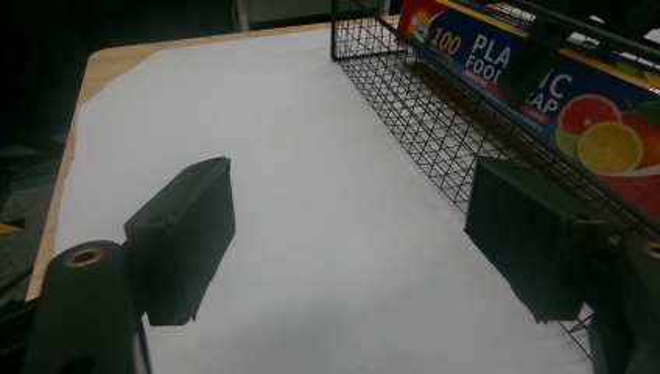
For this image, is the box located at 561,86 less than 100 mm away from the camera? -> nope
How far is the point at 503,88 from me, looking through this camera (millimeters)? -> roughly 234 mm
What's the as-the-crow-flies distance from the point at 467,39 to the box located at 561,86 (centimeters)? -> roughly 9 cm
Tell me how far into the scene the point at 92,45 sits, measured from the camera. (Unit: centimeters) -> roughly 128 cm
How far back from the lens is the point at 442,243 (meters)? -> roughly 0.20 m
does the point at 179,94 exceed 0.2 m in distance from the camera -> yep
